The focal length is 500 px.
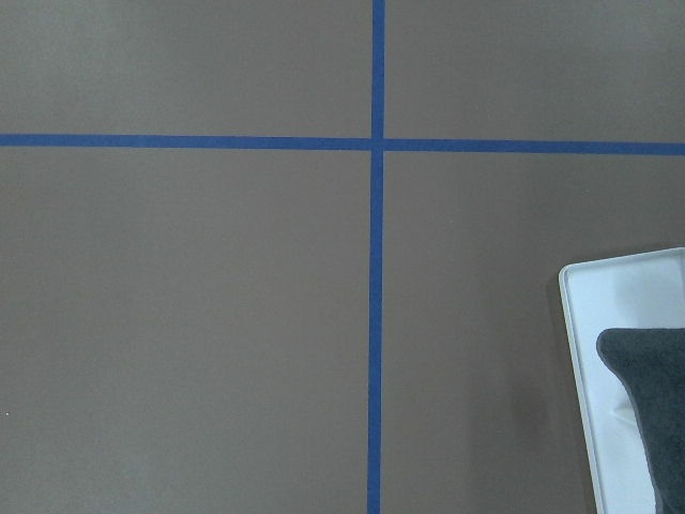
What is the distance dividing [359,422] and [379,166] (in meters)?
0.199

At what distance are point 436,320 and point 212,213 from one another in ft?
0.633

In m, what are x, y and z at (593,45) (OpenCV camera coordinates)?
(0.202, -0.173, 0.400)

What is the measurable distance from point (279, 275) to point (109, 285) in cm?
13.1

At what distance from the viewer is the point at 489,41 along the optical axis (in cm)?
39.9

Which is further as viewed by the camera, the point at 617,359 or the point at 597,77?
the point at 597,77

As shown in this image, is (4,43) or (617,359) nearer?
(617,359)

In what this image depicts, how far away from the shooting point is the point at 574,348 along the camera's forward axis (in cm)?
38.3

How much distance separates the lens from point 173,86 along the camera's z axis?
1.294 feet

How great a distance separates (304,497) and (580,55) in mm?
410

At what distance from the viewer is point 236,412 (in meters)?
0.380

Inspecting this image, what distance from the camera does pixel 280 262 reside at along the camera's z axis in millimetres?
387

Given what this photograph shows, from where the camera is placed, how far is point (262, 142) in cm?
39.2

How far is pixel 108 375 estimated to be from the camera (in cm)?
38.1

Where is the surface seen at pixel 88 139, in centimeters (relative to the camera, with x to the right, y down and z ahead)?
(-20.0, -9.5, 39.1)

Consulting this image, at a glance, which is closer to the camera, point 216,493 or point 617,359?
point 617,359

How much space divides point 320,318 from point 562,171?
0.732 ft

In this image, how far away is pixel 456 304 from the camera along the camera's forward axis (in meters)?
0.387

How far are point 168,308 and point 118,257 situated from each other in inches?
2.21

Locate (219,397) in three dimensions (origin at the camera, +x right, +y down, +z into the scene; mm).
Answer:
(-94, 105, 381)

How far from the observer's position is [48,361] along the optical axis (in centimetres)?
38.1
